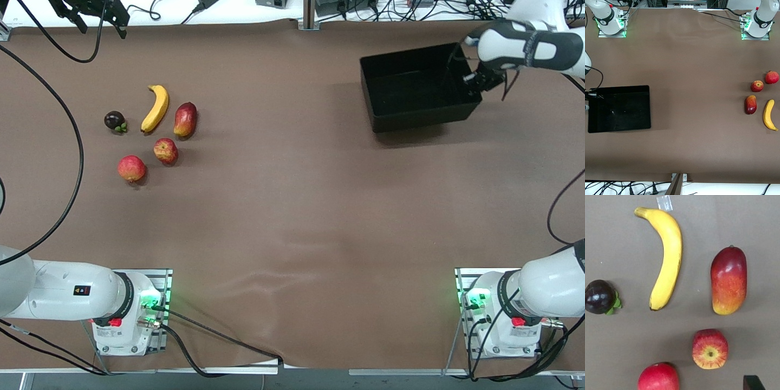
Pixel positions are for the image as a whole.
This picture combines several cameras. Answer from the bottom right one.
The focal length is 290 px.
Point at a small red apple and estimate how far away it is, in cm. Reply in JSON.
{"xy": [710, 348], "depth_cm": 49.3}
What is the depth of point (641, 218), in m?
0.535
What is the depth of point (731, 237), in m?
0.528
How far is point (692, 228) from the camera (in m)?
0.532
